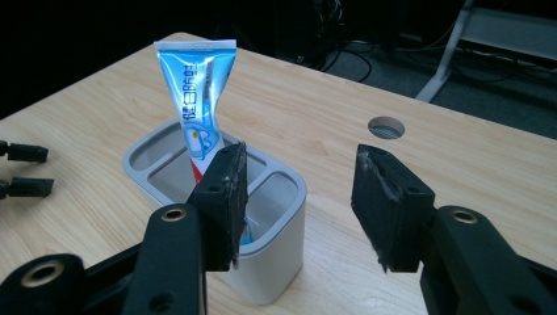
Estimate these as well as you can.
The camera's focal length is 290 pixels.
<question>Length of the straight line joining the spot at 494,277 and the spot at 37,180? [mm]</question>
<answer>My estimate is 434 mm.</answer>
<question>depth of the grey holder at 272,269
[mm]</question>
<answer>It's roughly 205 mm from the lens.</answer>
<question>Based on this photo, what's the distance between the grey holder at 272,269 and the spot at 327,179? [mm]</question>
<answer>162 mm or so.</answer>
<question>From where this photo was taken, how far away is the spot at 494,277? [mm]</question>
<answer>Close to 50 mm.</answer>
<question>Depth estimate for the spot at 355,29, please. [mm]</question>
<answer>1806 mm or so.</answer>
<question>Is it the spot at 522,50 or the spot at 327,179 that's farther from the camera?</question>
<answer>The more distant is the spot at 522,50.</answer>
